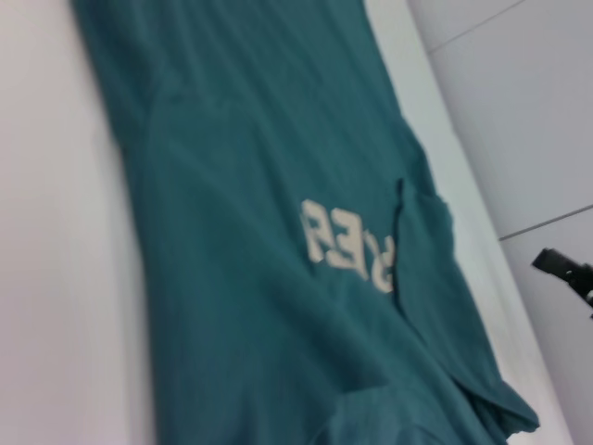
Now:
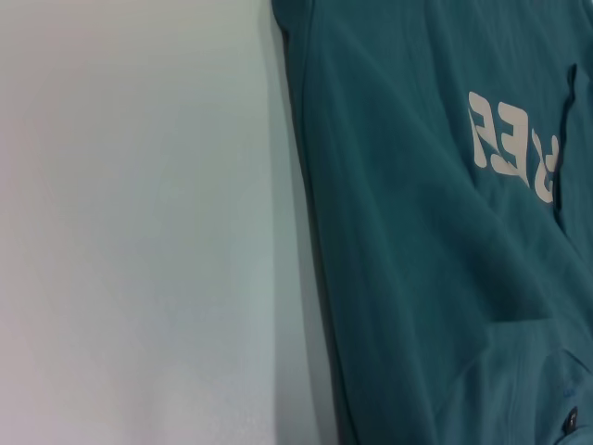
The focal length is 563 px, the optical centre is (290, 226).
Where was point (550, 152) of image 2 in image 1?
[386, 250]
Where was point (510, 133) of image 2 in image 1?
[346, 234]
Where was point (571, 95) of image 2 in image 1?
[400, 202]
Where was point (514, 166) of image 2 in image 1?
[351, 261]
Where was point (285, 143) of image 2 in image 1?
[128, 242]
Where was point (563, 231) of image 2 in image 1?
[404, 316]
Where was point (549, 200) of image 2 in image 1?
[389, 290]
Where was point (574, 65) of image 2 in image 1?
[401, 179]
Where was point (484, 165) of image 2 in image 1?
[320, 260]
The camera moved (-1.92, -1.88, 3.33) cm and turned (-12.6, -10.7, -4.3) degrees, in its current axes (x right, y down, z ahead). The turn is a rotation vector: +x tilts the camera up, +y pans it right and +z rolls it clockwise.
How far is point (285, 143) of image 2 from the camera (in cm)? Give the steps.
Match in image 1: (128, 242)
Lens distortion: small
With the camera's turn undone = (128, 242) rotated by (12.6, 10.7, 4.3) degrees = (239, 110)
Parallax in x = 239 − 285 = -46 px
Pixels from centre = 239 − 290 = -51 px
Depth = (focal length × move right − pixels from centre × move ahead) ÷ parallax = (563 × (-1.92) − (-51) × 3.33) ÷ (-46) = (-1080.96 − (-169.83)) ÷ (-46) = -911.13 ÷ (-46) = 19.8 cm
